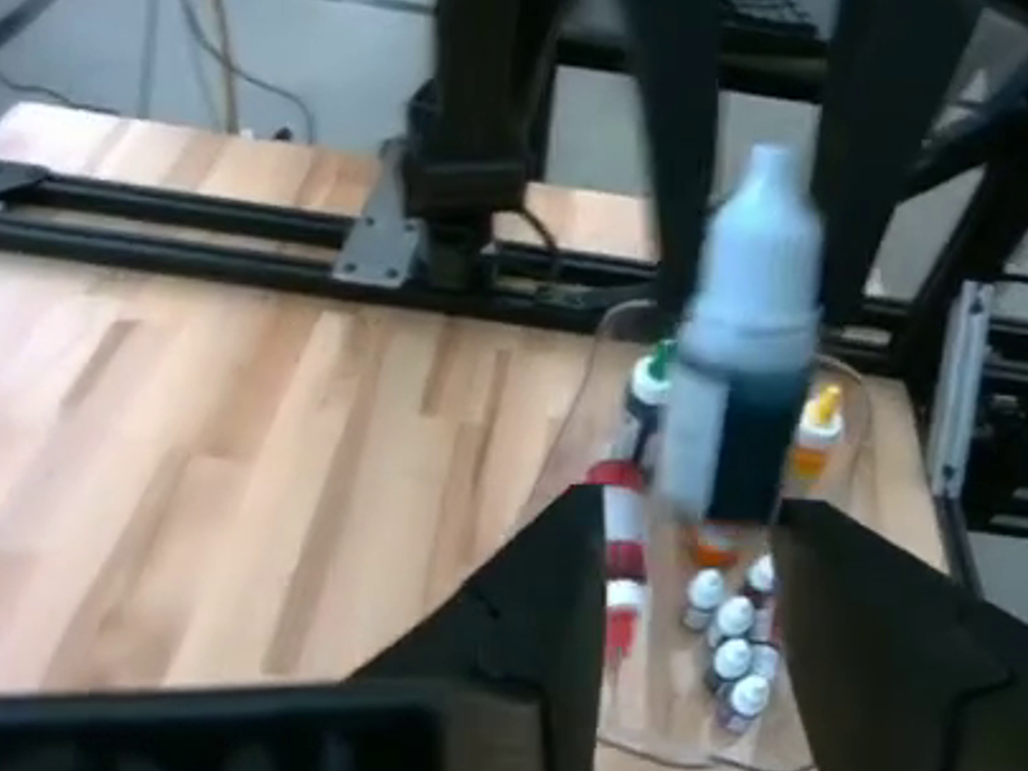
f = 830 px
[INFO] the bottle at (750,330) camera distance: 9.4 centimetres.
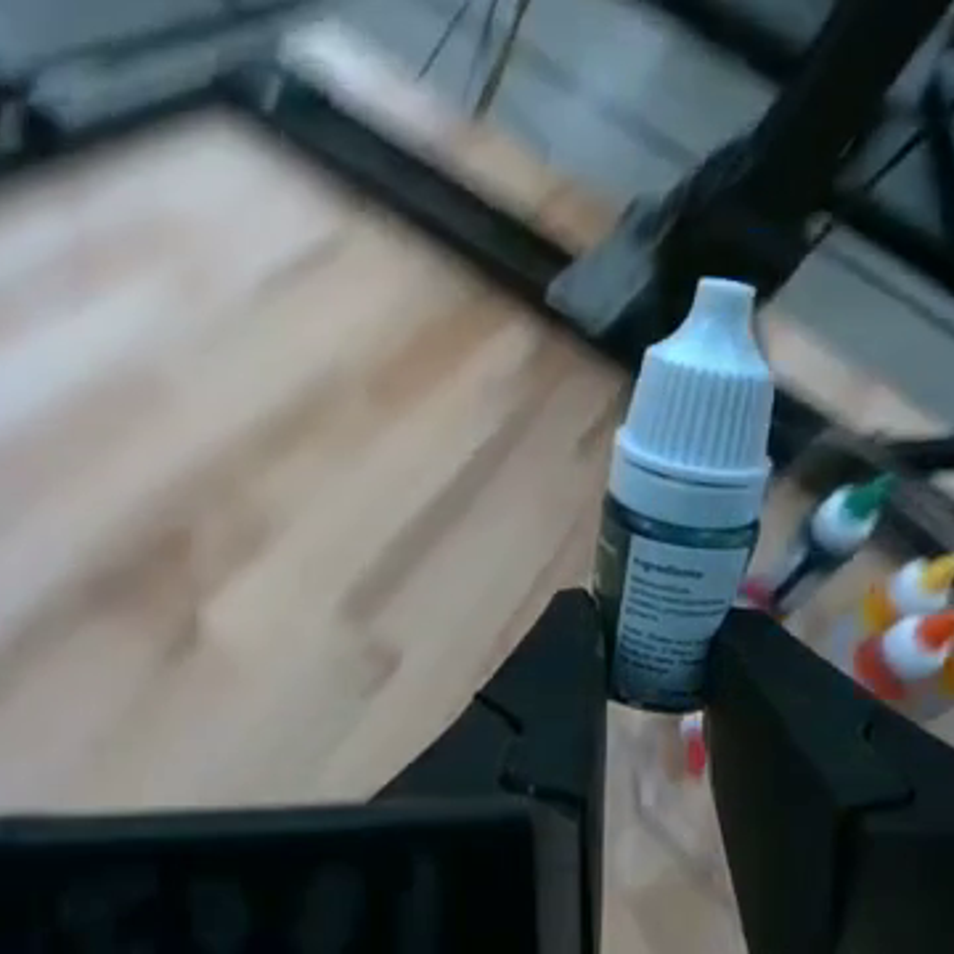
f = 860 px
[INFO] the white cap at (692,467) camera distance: 8.8 centimetres.
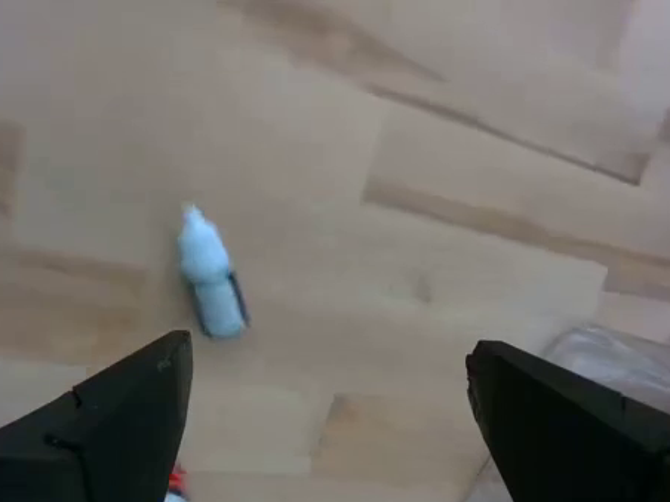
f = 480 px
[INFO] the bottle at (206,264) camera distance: 17.7 centimetres.
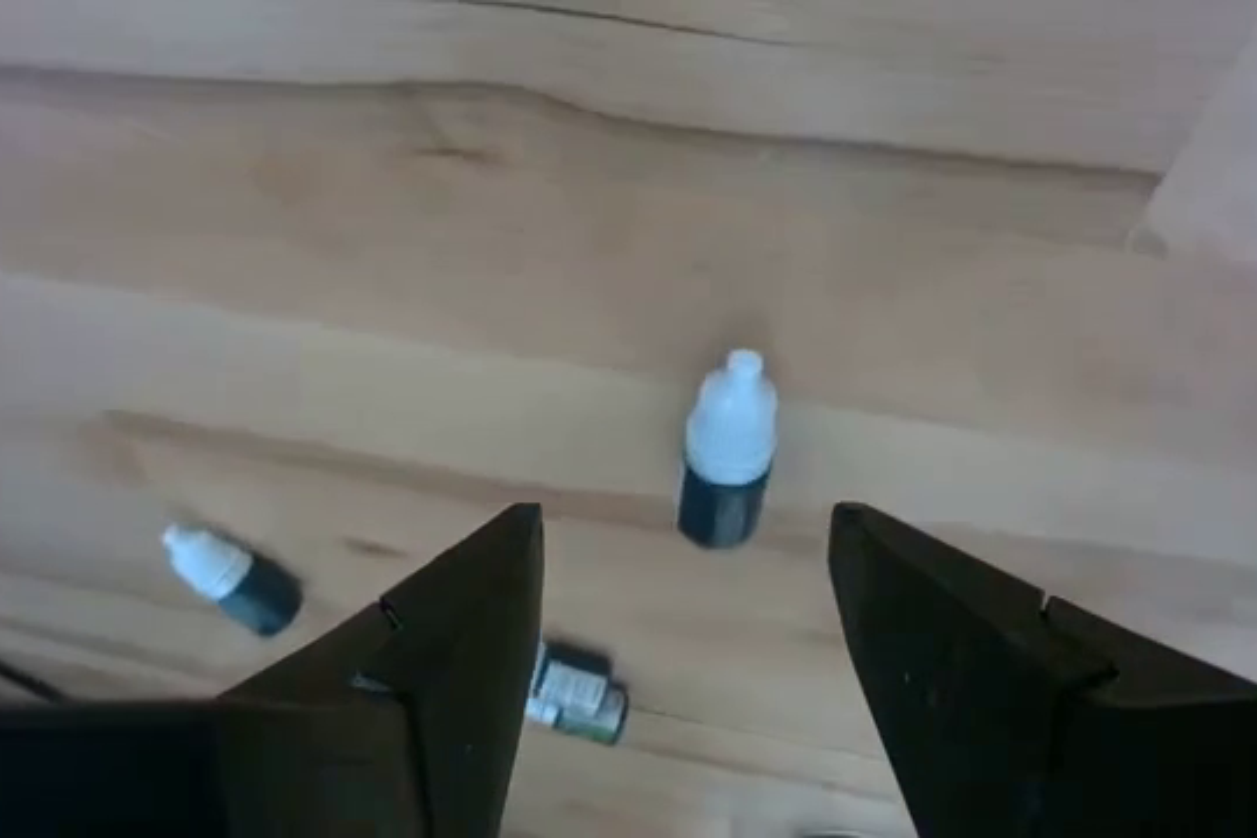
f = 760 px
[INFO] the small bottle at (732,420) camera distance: 14.0 centimetres.
